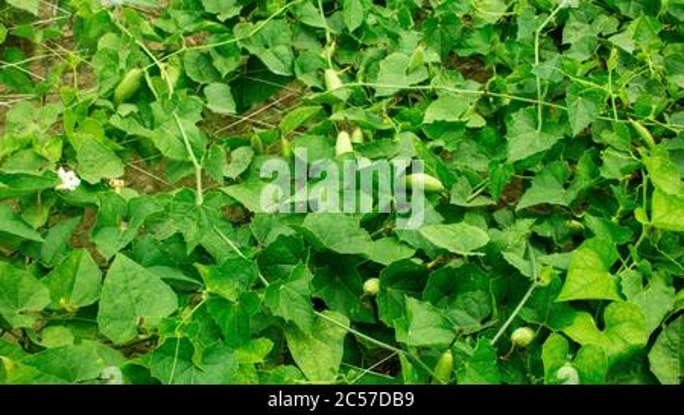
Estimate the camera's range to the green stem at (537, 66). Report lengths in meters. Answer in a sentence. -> The green stem at (537, 66) sits about 1.76 m away.
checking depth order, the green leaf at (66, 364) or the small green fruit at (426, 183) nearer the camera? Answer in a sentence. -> The green leaf is the nearer one.
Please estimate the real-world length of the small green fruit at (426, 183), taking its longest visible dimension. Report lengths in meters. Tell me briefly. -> Around 0.05 m long.
